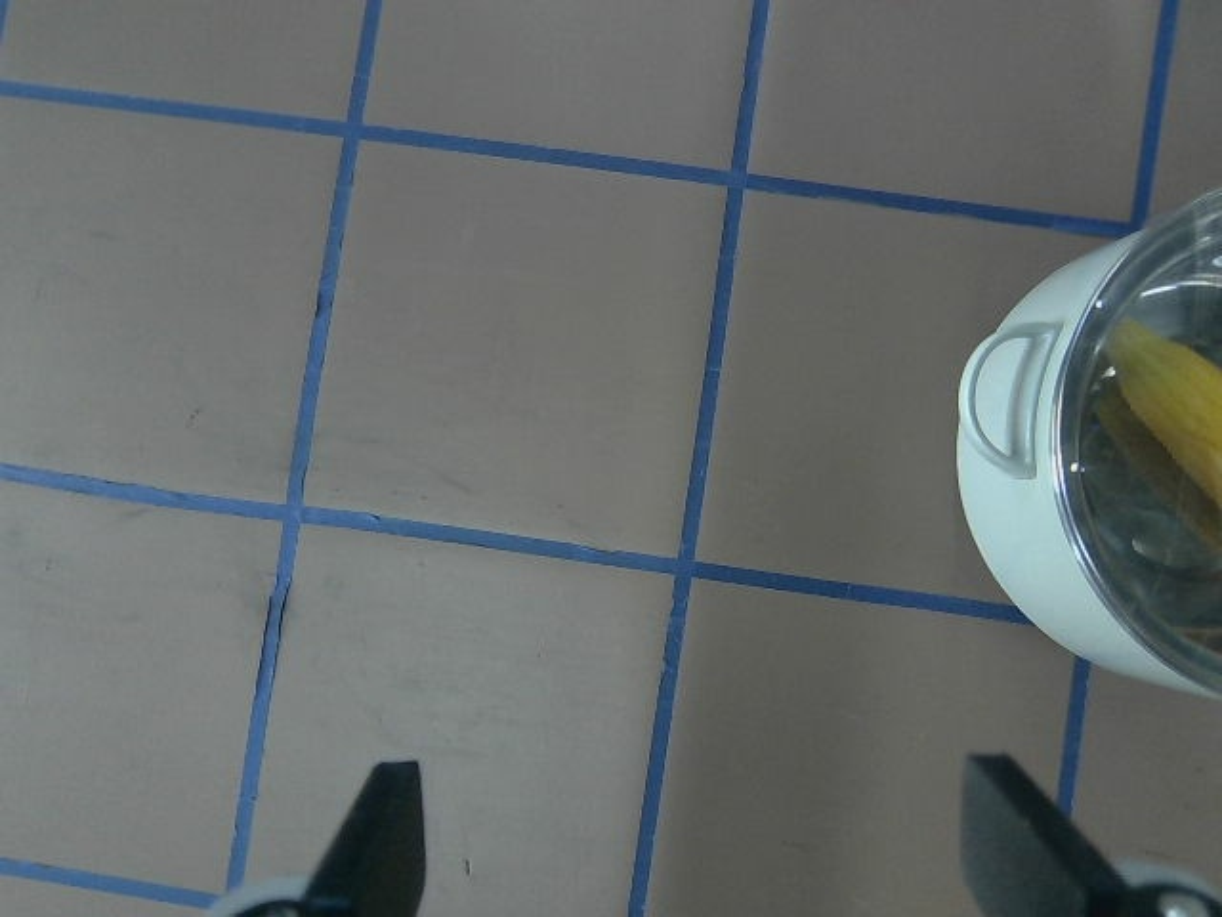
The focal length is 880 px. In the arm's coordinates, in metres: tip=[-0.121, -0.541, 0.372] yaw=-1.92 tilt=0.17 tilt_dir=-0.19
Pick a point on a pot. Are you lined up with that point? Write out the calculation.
Pot: pixel (1041, 537)
Going straight down, the gripper lands at: (655, 592)
Offset right in the image: about 0.180 m
Offset up in the image: about 0.034 m
Image right, in the arm's axes = (cos(yaw), sin(yaw)) = (cos(-1.92), sin(-1.92)) = (-0.342, -0.940)
Image up, in the arm's axes = (-sin(yaw), cos(yaw)) = (0.940, -0.342)
Move = offset right * image right + offset up * image up = 0.180 * (-0.342, -0.940) + 0.034 * (0.940, -0.342) = (-0.030, -0.181) m
Target = tip + move = (-0.121, -0.541) + (-0.030, -0.181) = (-0.151, -0.722) m
Distance to move = sqrt((-0.030)^2 + (-0.181)^2) = 0.183 m
Lined up (within 0.02 m)? 0.183 >= 0.02, so no
